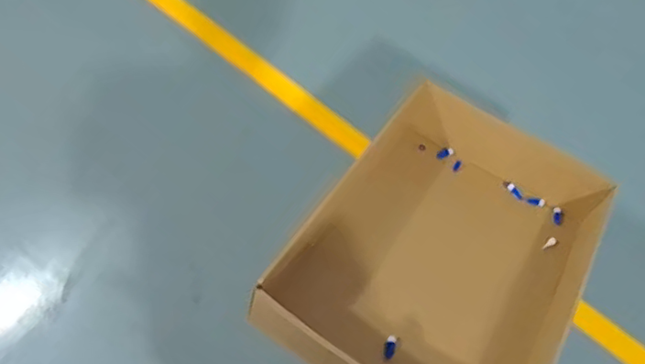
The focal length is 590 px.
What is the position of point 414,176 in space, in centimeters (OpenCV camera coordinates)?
(15.2, -0.8, 96.1)

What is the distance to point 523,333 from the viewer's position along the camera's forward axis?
2.609ft

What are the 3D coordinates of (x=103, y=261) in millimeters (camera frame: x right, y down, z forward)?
(-559, 208, 1530)

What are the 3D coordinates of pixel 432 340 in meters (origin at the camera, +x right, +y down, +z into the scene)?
(0.149, 0.213, 0.766)

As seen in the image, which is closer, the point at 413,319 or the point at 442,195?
the point at 413,319

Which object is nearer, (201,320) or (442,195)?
(442,195)

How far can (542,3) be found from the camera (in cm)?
206.0

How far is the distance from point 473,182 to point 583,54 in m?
1.357

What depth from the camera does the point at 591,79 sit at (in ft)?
6.813

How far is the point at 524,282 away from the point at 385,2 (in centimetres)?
139.9

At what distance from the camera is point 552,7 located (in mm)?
2059

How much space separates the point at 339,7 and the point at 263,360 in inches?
46.85

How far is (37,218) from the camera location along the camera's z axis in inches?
63.94

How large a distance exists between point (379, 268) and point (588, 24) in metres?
1.613

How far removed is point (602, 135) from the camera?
2.099 metres

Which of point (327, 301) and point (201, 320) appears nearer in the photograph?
point (327, 301)

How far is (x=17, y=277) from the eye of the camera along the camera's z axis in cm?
157.6

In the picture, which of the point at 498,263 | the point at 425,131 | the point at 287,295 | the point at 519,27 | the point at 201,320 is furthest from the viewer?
the point at 519,27

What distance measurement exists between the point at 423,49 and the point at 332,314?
155.5 centimetres

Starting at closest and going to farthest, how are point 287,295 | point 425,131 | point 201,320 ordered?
point 287,295 < point 425,131 < point 201,320

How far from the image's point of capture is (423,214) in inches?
36.29

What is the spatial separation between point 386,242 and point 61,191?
1.100m

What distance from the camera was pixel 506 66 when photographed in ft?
7.051
